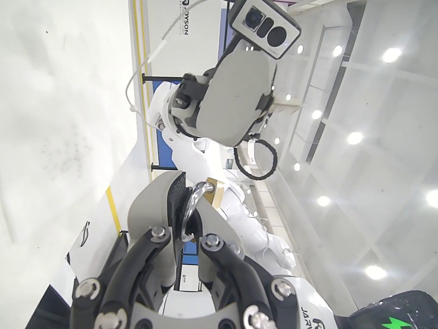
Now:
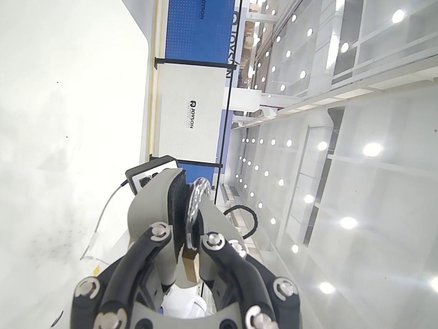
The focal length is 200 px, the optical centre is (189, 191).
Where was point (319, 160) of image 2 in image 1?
[332, 69]
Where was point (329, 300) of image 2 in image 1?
[324, 211]
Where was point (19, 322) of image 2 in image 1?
[50, 228]
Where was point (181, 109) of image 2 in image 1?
[171, 10]
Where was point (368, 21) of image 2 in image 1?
out of view
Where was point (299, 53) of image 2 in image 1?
out of view
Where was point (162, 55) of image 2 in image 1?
out of view
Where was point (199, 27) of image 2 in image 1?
out of view
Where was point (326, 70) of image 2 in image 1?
out of view
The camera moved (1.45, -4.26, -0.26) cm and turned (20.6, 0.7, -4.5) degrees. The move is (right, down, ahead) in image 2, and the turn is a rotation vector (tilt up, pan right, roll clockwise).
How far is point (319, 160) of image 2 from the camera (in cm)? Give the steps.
Match in image 1: (332, 69)
Lens distortion: too large to triangulate
Depth ≈ 527.3 cm
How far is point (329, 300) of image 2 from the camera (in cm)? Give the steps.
Match in image 1: (324, 211)
Lens distortion: too large to triangulate
Depth ≈ 476.4 cm
